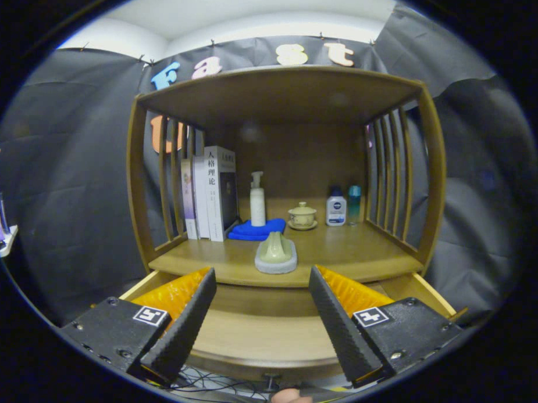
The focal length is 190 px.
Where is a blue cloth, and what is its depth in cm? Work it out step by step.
Pixel: (245, 232)
Edge pixels: (230, 232), (284, 228)
Size in pixels = √((284 − 230)² + (232 − 228)²) = 54 px
Physical size ≈ 14.5 cm
Depth = focal length × physical size / size in pixels = 190 × 14.5 / 54 = 51.0 cm
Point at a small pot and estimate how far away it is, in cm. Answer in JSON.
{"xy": [301, 213], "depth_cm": 51.5}
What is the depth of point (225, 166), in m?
0.494
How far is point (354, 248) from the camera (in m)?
0.362
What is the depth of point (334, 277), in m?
0.122
